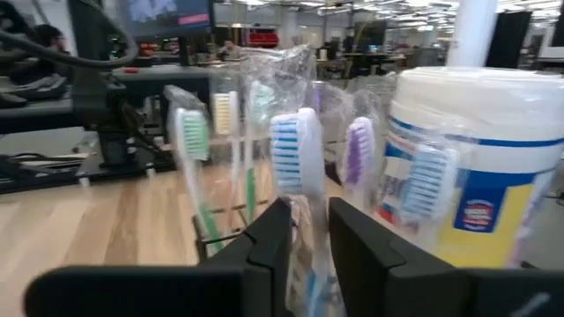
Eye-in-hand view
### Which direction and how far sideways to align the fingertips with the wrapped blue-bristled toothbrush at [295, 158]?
Left by 0.6cm

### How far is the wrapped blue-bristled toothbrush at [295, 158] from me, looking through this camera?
9.2cm

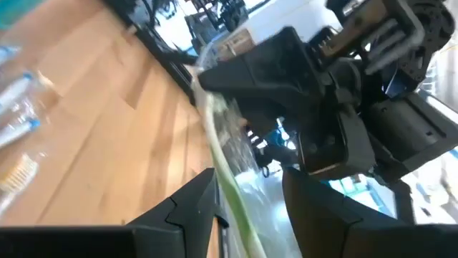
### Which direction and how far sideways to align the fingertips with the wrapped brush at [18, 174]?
Left by 17.5cm

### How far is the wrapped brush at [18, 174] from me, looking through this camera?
17.8cm

